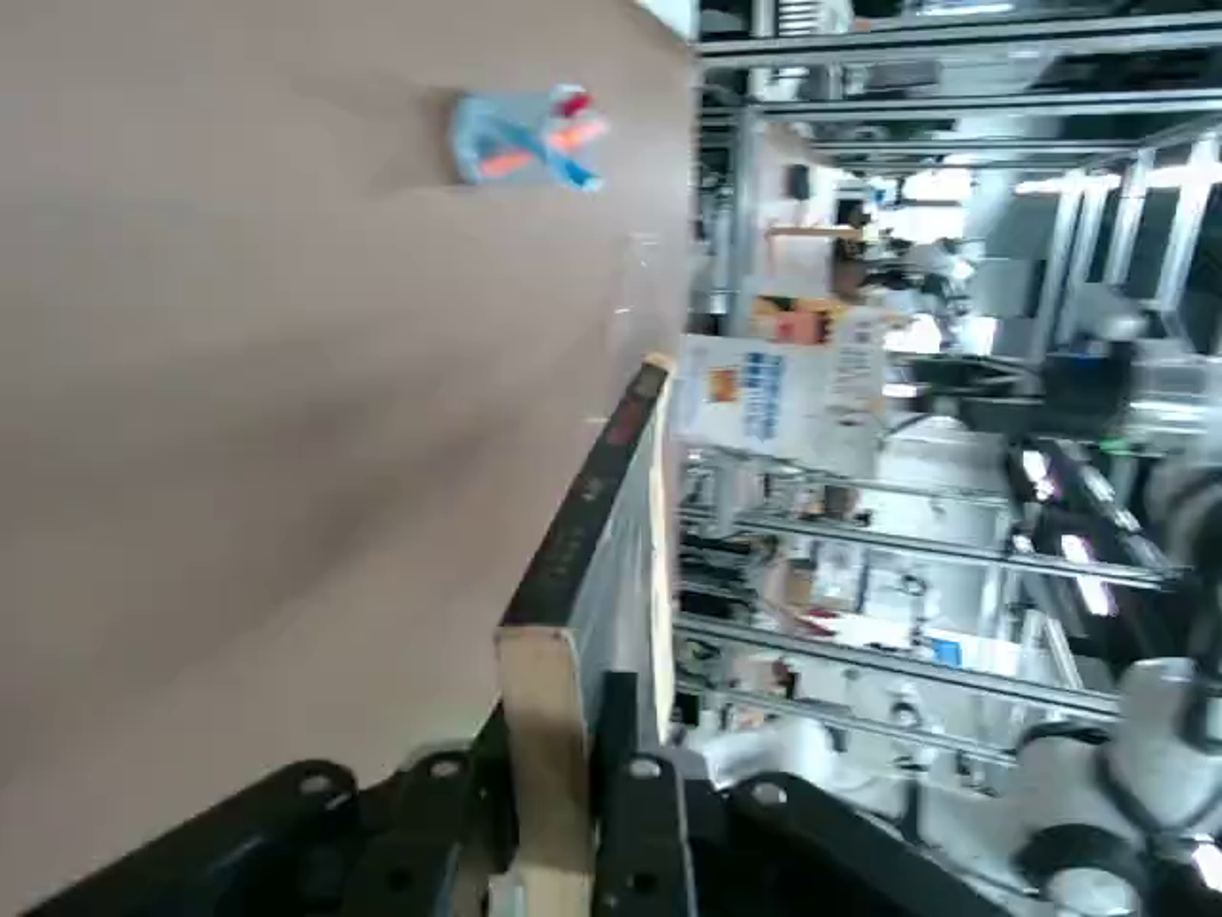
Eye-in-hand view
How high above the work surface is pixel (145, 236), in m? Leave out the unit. 0.00
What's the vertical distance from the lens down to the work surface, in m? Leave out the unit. 0.39
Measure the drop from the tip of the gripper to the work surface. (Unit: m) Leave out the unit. 0.34
